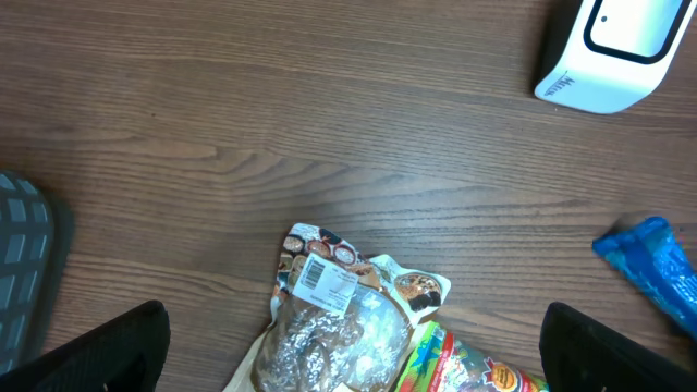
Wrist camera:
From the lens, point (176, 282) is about 34.0 centimeters away.
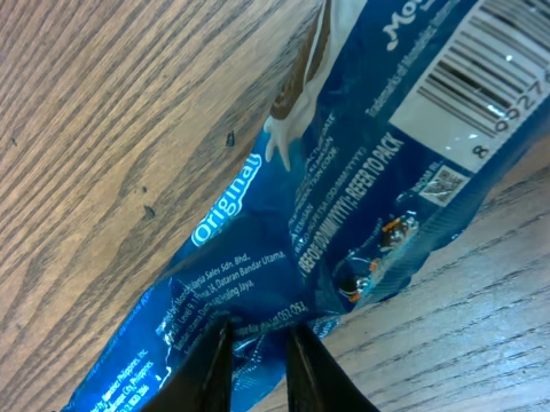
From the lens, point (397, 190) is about 6.5 centimeters away.
